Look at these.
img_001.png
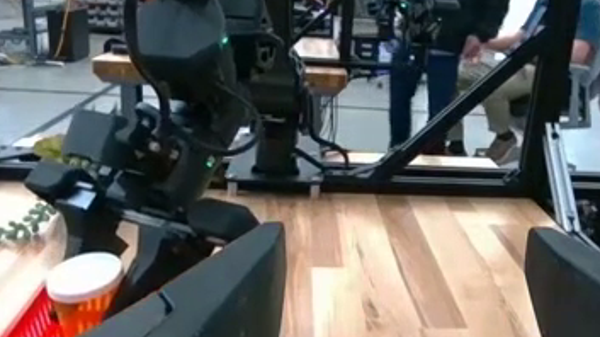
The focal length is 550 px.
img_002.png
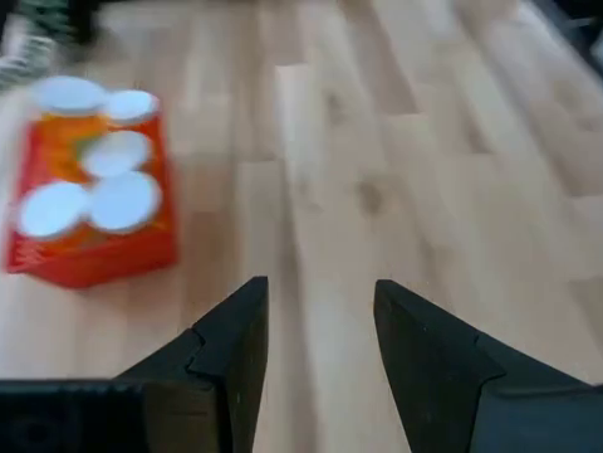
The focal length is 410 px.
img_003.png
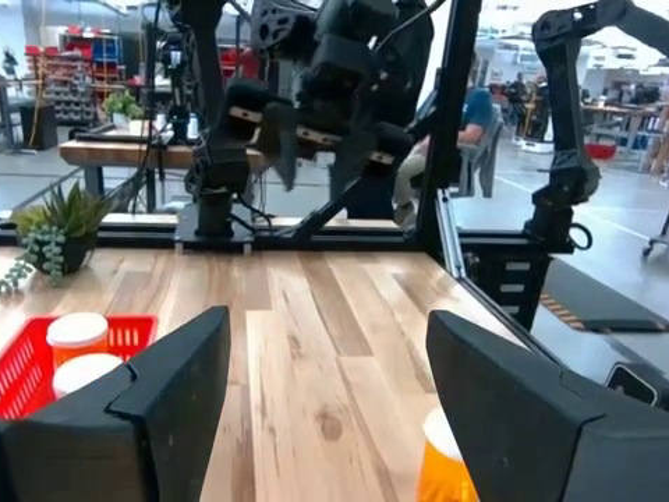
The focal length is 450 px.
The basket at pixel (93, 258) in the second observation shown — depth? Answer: 261 millimetres.
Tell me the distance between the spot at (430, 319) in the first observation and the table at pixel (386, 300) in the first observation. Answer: 46 millimetres.
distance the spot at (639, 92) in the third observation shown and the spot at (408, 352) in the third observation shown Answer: 5467 millimetres.
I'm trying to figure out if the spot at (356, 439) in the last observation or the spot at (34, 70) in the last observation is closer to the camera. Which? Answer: The spot at (356, 439) in the last observation.
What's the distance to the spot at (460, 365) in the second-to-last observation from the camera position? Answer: 64 millimetres.
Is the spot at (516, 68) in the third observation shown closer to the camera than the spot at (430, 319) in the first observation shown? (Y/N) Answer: N.
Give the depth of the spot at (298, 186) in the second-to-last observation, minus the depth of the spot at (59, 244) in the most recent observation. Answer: -195 millimetres.
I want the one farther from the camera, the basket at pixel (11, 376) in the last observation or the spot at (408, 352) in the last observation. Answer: The spot at (408, 352) in the last observation.
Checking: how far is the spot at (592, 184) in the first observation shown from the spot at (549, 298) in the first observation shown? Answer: 777 millimetres.
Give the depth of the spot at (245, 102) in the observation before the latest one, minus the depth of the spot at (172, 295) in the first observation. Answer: 343 millimetres.
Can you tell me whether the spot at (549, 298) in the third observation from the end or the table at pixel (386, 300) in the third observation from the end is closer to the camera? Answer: The spot at (549, 298) in the third observation from the end.
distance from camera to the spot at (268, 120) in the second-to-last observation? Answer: 402 millimetres.
